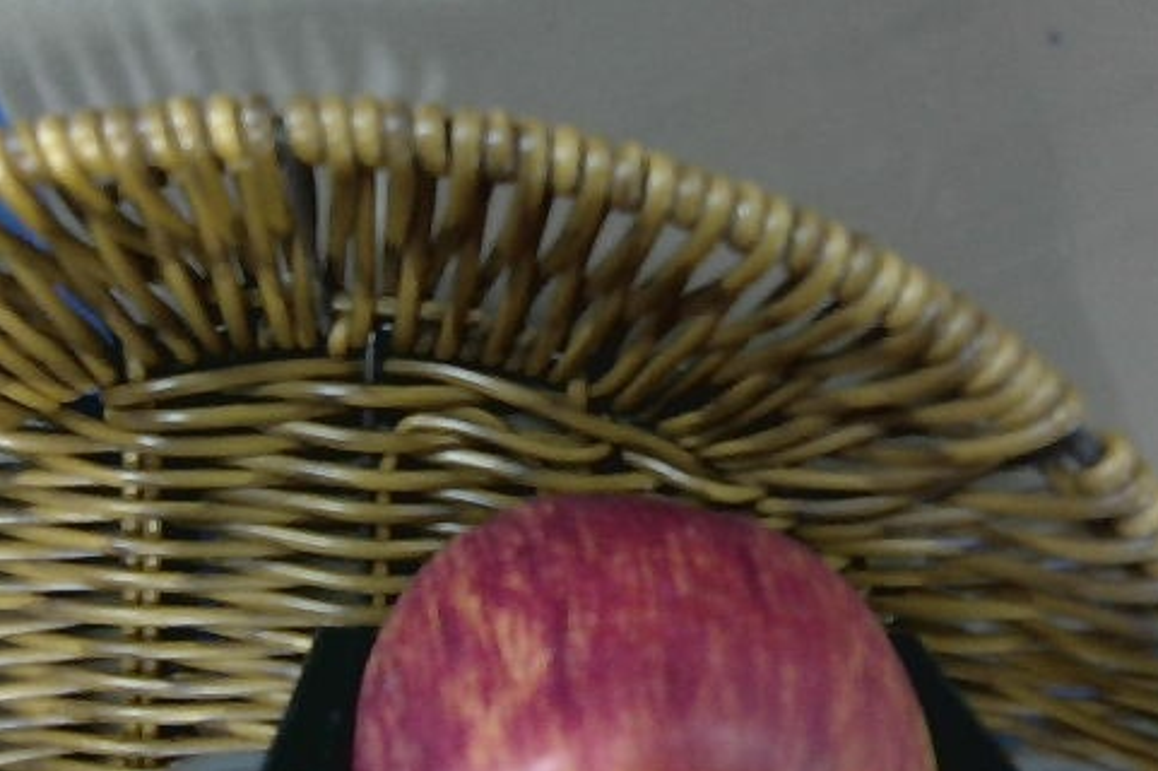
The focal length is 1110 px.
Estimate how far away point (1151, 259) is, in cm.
15.5
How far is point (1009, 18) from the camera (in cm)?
14.6
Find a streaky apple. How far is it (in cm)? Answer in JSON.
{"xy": [629, 695], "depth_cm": 9.9}
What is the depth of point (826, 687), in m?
0.10
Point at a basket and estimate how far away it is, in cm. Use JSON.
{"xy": [116, 403], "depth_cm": 14.5}
